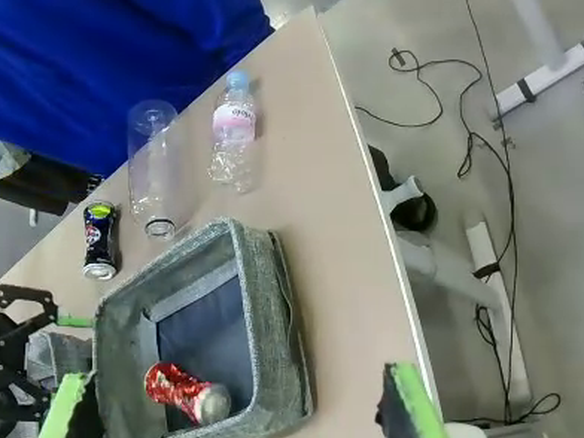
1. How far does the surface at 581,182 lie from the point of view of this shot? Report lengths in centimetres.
110.4 centimetres.
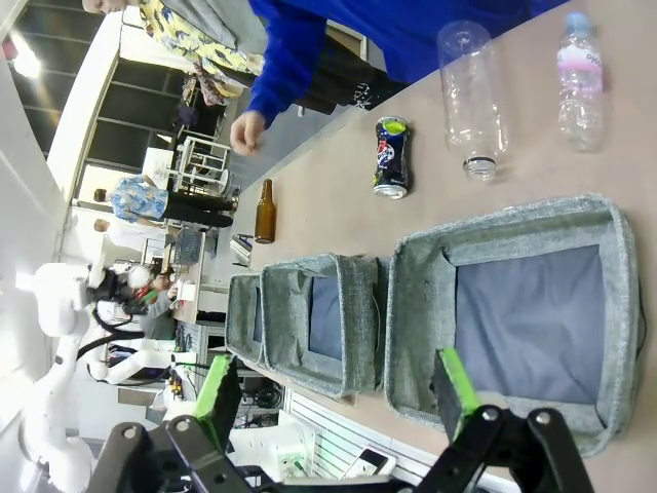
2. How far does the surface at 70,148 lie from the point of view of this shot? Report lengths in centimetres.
472.3 centimetres.
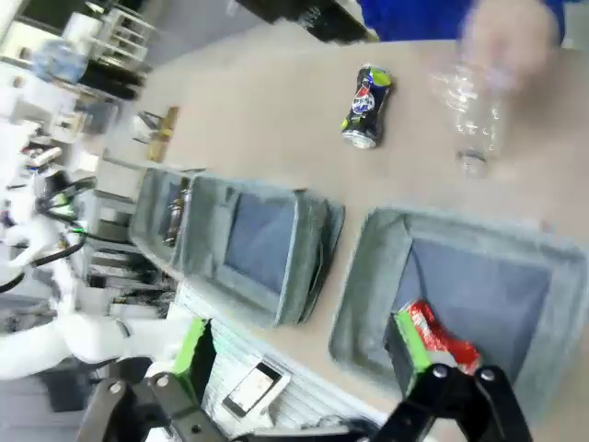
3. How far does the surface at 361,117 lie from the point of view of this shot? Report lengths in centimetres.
47.4 centimetres.
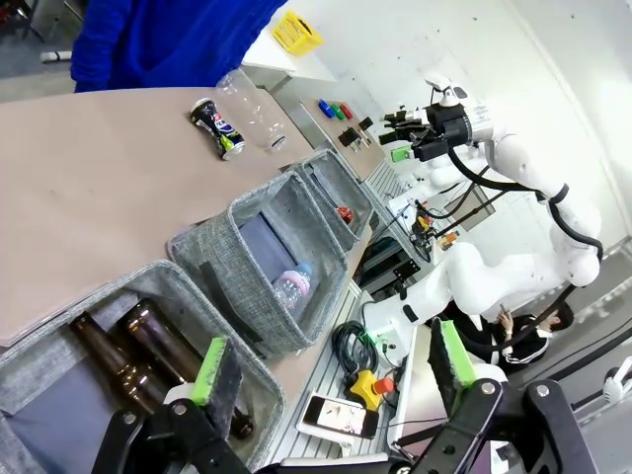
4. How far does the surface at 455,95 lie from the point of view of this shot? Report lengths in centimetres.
62.8 centimetres.
